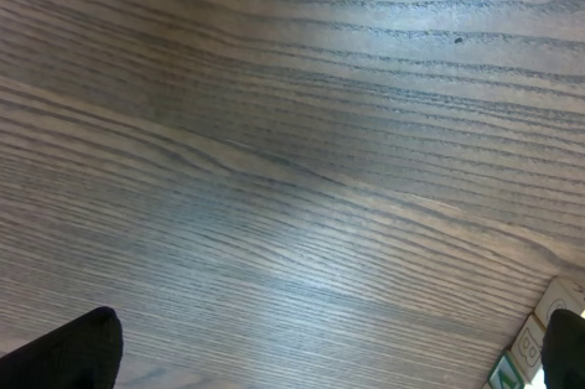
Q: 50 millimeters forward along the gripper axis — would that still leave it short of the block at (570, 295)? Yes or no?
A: yes
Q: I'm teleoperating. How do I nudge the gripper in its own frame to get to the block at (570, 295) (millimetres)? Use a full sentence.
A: The fingertips will meet the block at (570, 295) after a gripper-frame move of 141 millimeters to the right, 84 millimeters down and 109 millimeters forward.
